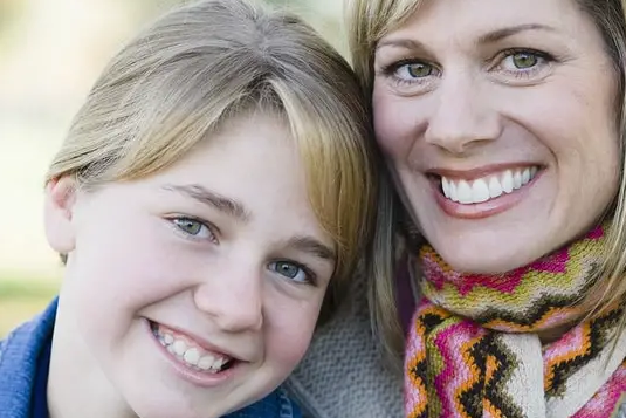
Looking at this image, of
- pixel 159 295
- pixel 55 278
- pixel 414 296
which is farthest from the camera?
pixel 55 278

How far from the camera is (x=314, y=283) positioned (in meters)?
2.12

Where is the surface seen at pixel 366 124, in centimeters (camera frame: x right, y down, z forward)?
(10, -16, 223)

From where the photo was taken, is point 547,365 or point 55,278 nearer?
point 547,365

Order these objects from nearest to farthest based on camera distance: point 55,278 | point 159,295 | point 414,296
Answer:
point 159,295, point 414,296, point 55,278

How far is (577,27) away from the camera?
2086mm

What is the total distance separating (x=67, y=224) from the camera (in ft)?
7.14

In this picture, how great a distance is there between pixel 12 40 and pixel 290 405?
33.7ft

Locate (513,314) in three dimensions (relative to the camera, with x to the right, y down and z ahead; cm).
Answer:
(35, 19, 213)

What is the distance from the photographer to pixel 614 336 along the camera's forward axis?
2.14m

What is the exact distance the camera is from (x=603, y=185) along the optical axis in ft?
7.02

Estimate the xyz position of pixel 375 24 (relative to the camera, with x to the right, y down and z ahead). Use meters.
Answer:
(0.11, -0.34, 2.21)

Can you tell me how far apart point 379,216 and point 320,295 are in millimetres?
306

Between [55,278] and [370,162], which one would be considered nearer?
[370,162]

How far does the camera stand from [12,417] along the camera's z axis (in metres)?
2.19

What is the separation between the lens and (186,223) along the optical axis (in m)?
2.01

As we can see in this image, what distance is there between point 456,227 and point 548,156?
0.21 meters

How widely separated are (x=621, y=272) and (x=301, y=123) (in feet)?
2.06

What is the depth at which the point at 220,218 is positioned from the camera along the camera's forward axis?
1.97 m

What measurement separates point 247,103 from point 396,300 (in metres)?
0.58

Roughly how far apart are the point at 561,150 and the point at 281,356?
1.96ft

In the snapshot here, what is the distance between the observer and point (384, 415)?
7.68 feet
